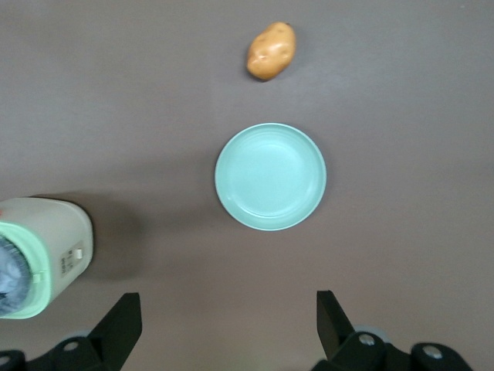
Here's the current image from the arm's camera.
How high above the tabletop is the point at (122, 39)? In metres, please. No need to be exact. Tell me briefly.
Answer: It's 0.00 meters up.
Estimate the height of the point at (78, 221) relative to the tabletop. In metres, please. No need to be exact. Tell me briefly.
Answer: Its height is 0.04 meters.
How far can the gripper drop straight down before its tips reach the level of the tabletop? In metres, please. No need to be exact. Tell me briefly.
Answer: The tips are 0.42 meters up.
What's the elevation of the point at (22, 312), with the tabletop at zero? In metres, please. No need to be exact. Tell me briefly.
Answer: Its height is 0.17 meters.
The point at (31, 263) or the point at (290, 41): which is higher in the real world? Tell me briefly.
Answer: The point at (31, 263) is higher.
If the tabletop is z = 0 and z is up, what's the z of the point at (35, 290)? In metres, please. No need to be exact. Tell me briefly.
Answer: Its height is 0.17 meters.
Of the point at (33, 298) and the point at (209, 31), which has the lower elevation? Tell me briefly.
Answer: It's the point at (209, 31).
